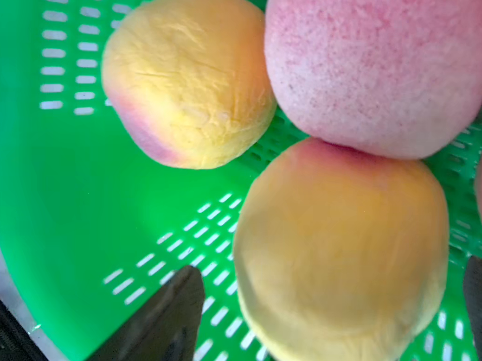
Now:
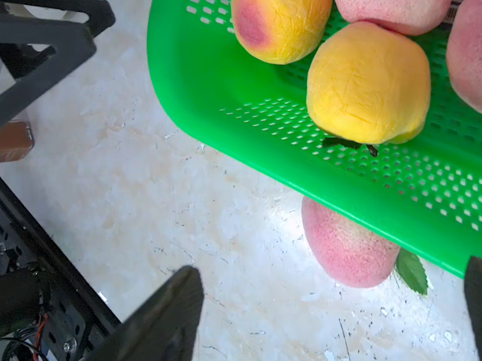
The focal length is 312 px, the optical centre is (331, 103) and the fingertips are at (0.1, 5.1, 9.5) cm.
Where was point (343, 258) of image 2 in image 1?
out of view
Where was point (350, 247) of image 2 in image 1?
out of view
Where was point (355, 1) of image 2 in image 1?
[304, 117]
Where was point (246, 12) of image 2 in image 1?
[126, 119]
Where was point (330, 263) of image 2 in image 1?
out of view
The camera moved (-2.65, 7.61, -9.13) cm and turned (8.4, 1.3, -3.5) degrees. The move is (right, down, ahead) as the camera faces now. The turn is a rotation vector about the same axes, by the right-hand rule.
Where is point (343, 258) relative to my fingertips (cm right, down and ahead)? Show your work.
Same point in image 1: out of view, so can't triangulate
Depth by eye: about 18.6 cm
Right of the camera: about 0.7 cm
Down from the camera: about 8.7 cm
From the fingertips = (right, down, depth) - fingertips = (0.7, 8.7, 18.6) - (0.1, 5.1, 9.5) = (0.6, 3.6, 9.1) cm
Between the fingers? no
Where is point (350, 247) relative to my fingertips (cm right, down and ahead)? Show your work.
Same point in image 1: out of view, so can't triangulate
Depth by eye: about 18.4 cm
Right of the camera: about 1.1 cm
Down from the camera: about 7.9 cm
From the fingertips = (right, down, depth) - fingertips = (1.1, 7.9, 18.4) - (0.1, 5.1, 9.5) = (1.0, 2.8, 8.9) cm
Between the fingers? no
